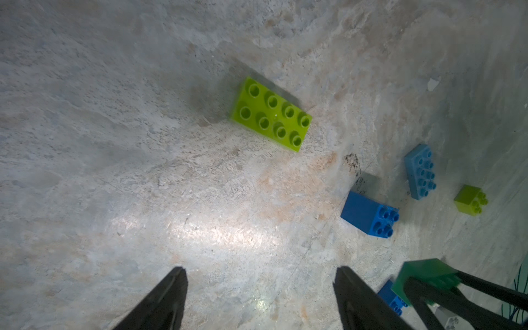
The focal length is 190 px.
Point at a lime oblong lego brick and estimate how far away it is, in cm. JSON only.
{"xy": [263, 111], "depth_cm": 14.4}
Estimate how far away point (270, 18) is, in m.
0.15
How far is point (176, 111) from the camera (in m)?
0.14
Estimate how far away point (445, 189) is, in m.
0.28
